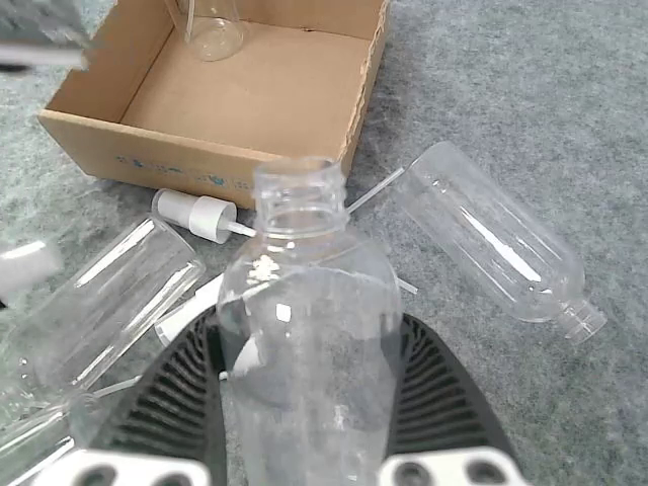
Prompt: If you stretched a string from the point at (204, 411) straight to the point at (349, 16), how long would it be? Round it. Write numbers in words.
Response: Twenty-nine centimetres

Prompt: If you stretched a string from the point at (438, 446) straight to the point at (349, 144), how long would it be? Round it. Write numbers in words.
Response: Nineteen centimetres

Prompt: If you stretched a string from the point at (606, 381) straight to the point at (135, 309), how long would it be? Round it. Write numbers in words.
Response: Twenty-four centimetres

